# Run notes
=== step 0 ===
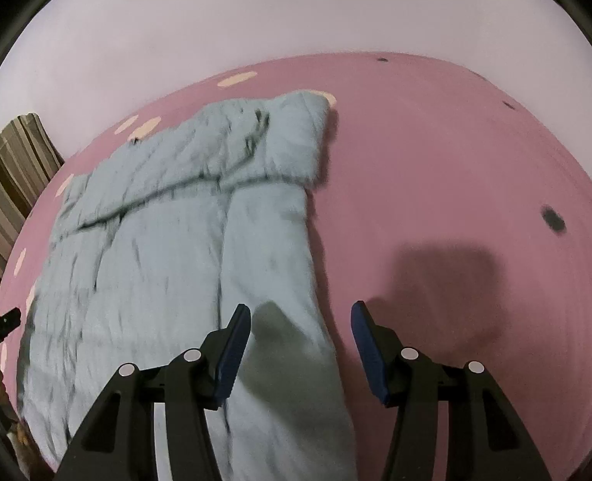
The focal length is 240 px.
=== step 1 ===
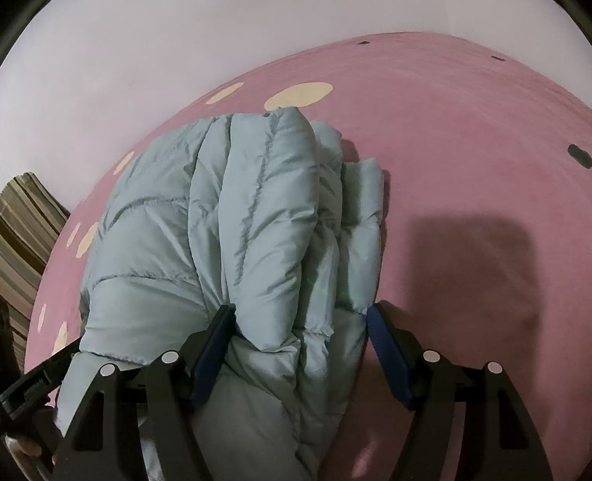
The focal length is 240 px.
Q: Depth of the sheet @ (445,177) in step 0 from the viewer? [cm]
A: 19.1 centimetres
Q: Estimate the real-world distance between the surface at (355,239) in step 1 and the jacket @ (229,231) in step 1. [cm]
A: 6.5 centimetres
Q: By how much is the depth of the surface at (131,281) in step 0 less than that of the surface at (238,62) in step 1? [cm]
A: 39.1 centimetres
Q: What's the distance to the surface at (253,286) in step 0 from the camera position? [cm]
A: 14.9 centimetres
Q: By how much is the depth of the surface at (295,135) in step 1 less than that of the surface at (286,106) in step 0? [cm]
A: 14.3 centimetres
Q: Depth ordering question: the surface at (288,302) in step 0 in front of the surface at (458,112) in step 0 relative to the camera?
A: yes
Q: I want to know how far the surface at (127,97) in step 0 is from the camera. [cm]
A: 58.7 centimetres
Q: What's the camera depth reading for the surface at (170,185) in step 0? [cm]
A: 22.0 centimetres
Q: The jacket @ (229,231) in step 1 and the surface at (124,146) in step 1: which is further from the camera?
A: the surface at (124,146) in step 1
